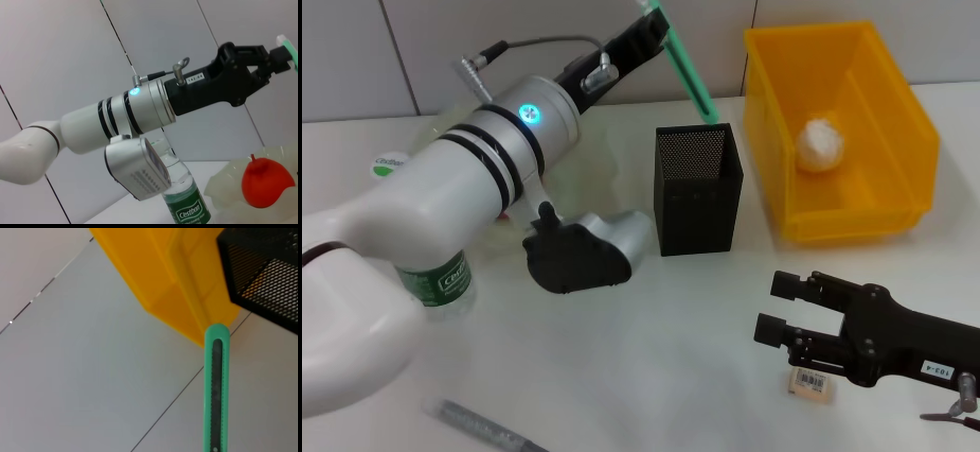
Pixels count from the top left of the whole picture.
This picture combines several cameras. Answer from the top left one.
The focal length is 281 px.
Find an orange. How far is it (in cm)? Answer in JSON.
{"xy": [262, 183], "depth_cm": 46.7}
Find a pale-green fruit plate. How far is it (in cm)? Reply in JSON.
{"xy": [223, 187], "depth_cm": 53.1}
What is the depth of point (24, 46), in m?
0.835
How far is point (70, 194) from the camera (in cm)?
85.0
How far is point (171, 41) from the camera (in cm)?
76.2
